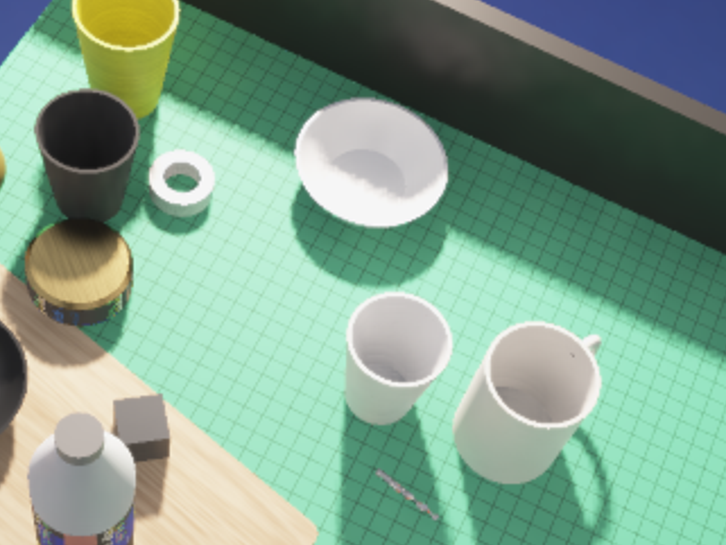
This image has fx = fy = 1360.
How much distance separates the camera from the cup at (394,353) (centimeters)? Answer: 109.5
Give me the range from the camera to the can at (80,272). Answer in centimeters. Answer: 107.2
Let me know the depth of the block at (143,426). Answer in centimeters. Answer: 101.1
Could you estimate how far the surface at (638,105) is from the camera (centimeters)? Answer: 113.4
